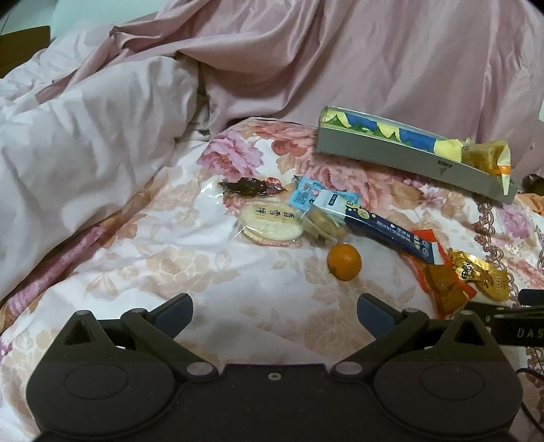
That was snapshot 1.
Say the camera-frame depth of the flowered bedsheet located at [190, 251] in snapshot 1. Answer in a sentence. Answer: Measured from the camera, the flowered bedsheet located at [190, 251] in snapshot 1 is 24.3 centimetres away.
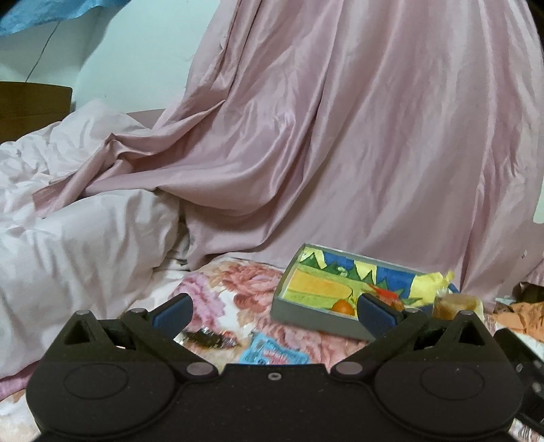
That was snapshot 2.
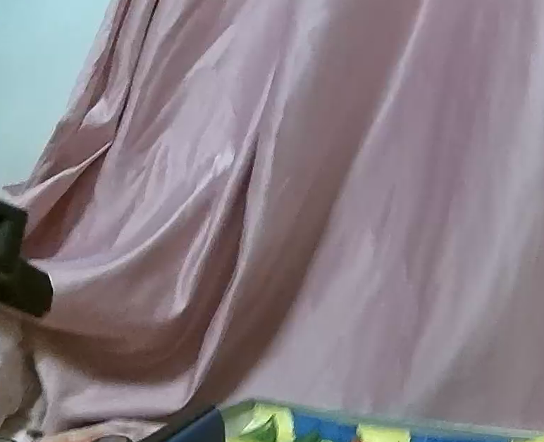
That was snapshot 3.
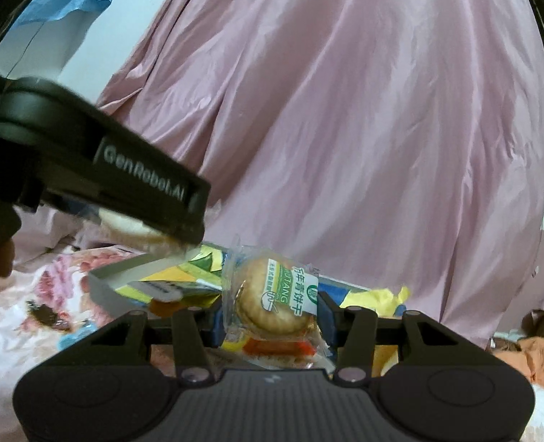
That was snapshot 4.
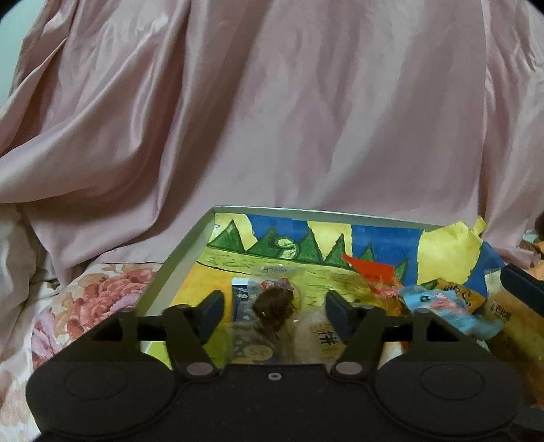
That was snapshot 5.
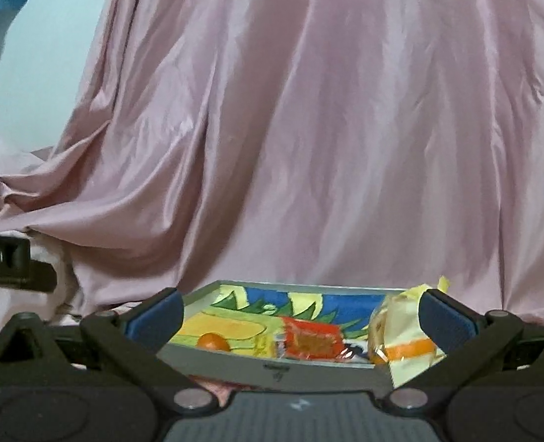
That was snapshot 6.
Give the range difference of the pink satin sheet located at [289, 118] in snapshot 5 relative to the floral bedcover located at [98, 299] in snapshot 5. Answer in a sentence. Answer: The difference in camera distance, the pink satin sheet located at [289, 118] in snapshot 5 minus the floral bedcover located at [98, 299] in snapshot 5, is 14.9 centimetres.
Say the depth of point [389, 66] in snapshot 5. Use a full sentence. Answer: The distance from the camera to point [389, 66] in snapshot 5 comes out to 26.9 centimetres.
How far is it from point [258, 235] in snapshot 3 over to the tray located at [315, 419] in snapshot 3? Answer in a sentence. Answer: The distance of point [258, 235] in snapshot 3 from the tray located at [315, 419] in snapshot 3 is about 20.7 centimetres.
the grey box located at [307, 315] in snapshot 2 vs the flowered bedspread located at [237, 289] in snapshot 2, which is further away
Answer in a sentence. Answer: Depth comparison of the grey box located at [307, 315] in snapshot 2 and the flowered bedspread located at [237, 289] in snapshot 2: the farther is the flowered bedspread.
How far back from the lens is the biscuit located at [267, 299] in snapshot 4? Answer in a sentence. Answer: From the lens, the biscuit located at [267, 299] in snapshot 4 is about 12.2 centimetres away.
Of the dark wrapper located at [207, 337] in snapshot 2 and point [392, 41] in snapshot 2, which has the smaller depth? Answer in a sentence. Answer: Of the two, the dark wrapper located at [207, 337] in snapshot 2 and point [392, 41] in snapshot 2, the one nearest the camera is the dark wrapper located at [207, 337] in snapshot 2.
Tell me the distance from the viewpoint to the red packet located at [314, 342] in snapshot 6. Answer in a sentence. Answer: The estimated depth of the red packet located at [314, 342] in snapshot 6 from the camera is 39.6 centimetres.
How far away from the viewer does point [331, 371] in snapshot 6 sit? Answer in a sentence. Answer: The z-distance from the camera to point [331, 371] in snapshot 6 is 29.7 centimetres.
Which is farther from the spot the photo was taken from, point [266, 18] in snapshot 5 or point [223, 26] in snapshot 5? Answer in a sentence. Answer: Measured from the camera, the farther of point [266, 18] in snapshot 5 and point [223, 26] in snapshot 5 is point [266, 18] in snapshot 5.
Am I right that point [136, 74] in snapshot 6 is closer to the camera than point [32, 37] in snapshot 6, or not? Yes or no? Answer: yes
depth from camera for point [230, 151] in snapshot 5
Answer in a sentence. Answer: In camera coordinates, point [230, 151] in snapshot 5 has a depth of 38.3 centimetres.
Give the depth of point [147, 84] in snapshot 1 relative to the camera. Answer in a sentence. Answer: As far as I can tell, point [147, 84] in snapshot 1 is 26.9 centimetres from the camera.
